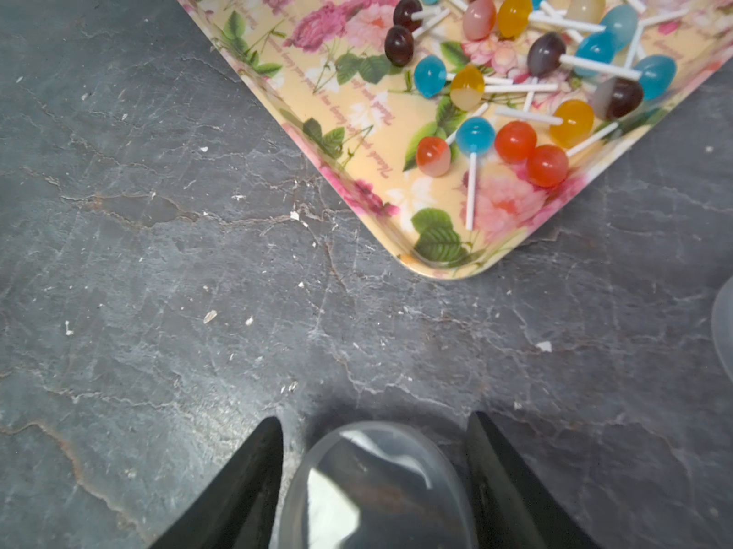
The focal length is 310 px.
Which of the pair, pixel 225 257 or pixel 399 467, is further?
pixel 225 257

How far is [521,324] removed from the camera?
107 millimetres

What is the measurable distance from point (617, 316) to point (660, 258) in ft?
0.08

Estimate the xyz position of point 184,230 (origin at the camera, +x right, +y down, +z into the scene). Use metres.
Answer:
(-0.089, -0.020, 0.152)

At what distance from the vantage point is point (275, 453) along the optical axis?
0.09 m

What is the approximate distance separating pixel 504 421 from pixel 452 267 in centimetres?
4.9

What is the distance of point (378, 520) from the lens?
98mm

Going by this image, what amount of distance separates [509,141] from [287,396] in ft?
0.40

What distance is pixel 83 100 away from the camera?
0.21m

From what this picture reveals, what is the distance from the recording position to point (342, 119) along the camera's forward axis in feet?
0.48

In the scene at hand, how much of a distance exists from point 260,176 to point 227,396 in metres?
0.10

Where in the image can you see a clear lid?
(376, 490)

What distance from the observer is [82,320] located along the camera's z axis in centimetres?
14.8

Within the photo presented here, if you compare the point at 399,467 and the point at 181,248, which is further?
the point at 181,248

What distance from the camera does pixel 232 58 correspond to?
6.32 inches

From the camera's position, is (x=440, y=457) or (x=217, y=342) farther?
(x=217, y=342)

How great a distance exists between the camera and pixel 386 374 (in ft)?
0.37

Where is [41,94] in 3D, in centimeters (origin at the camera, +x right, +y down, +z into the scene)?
(-23.2, -12.0, 21.9)
